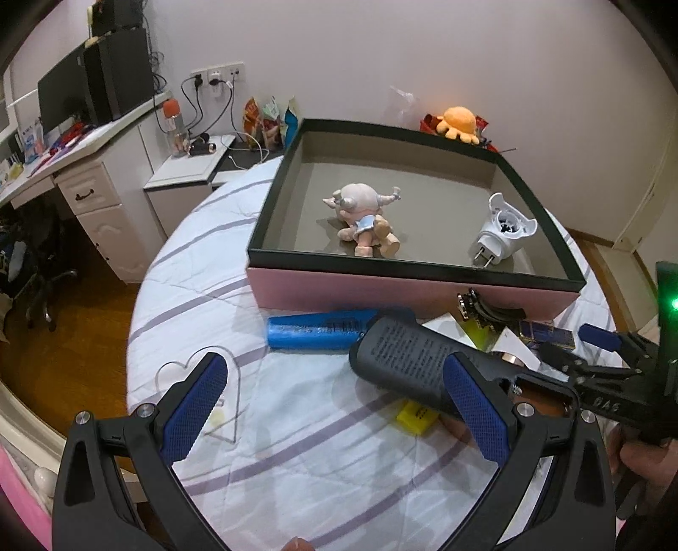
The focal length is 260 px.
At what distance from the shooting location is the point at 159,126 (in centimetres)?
77.5

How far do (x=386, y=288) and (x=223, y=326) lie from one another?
0.12 metres

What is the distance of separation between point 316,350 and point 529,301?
0.17m

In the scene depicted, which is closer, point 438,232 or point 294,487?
point 294,487

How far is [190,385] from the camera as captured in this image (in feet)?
0.25

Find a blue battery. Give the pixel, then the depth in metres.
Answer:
(318, 335), 0.165 metres

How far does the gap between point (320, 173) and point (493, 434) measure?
30.0cm

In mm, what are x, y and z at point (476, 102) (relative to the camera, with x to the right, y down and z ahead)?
(654, -805, 849)

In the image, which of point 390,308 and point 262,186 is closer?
point 390,308

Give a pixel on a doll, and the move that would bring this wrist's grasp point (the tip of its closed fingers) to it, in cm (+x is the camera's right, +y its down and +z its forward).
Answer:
[365, 216], offset (2.7, -8.7, 8.2)

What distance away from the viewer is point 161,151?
83.8cm

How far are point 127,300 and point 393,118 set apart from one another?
144.5 centimetres

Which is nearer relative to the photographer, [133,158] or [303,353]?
[303,353]

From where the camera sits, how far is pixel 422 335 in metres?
0.14

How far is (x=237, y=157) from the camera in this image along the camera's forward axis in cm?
91.9

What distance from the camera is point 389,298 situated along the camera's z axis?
0.556ft

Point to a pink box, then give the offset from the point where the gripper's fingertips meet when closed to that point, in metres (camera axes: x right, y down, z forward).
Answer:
(415,292), offset (0.054, -0.026, 0.033)

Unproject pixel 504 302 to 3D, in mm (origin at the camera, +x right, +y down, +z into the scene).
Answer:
(131, 18, 168)

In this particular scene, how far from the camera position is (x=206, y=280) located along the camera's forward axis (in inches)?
7.70

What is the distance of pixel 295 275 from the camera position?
15.6 cm
